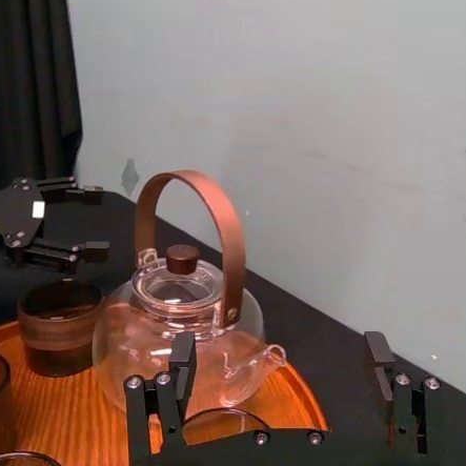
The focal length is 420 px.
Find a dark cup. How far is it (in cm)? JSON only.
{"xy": [60, 340], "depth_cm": 33.6}
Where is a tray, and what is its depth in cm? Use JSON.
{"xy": [67, 421], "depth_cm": 30.9}
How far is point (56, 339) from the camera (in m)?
0.335
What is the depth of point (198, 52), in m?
0.615
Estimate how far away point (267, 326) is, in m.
0.457
